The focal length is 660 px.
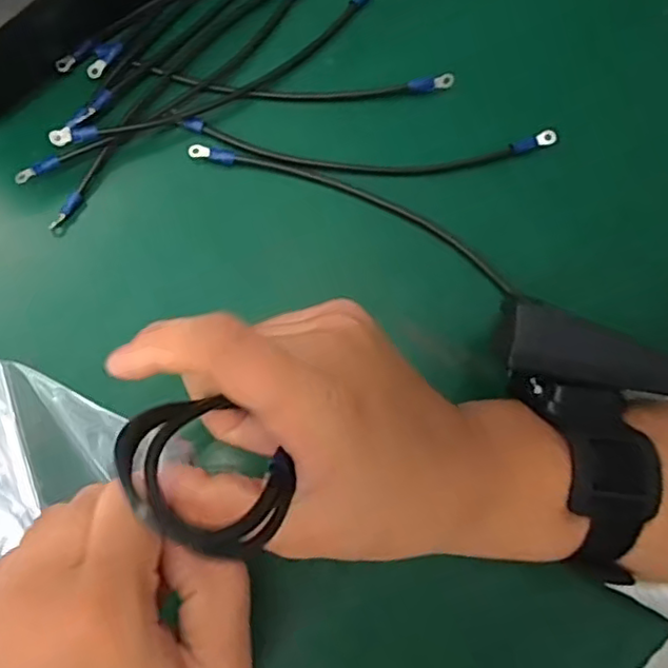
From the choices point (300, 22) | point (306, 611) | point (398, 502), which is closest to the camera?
point (398, 502)

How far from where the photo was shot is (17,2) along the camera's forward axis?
299 millimetres

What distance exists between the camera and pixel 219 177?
1.217 feet

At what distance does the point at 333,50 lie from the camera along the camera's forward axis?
0.395m

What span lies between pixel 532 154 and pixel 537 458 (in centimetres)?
19.3

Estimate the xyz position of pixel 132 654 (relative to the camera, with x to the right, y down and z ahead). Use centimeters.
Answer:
(-6.6, 10.1, 20.9)

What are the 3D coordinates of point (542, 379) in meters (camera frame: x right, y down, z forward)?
(0.083, 0.017, 0.300)

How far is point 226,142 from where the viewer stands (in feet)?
1.214

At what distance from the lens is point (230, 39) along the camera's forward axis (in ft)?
1.269

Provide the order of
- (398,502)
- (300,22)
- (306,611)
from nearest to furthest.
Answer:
(398,502) < (306,611) < (300,22)

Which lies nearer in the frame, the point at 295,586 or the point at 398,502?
the point at 398,502

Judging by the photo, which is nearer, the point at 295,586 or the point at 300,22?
the point at 295,586

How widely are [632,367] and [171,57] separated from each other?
294 millimetres

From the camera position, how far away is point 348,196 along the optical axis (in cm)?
37.6

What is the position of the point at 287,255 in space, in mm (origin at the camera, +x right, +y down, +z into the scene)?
(-30, -47, 382)

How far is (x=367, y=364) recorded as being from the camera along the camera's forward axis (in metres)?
0.252

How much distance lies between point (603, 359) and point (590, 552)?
0.252 ft

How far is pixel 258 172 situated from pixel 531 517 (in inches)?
8.84

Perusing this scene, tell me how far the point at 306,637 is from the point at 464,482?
4.90 inches

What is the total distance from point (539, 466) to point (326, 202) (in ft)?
0.594

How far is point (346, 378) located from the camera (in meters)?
0.237

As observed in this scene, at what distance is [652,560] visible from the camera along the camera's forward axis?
0.292 metres
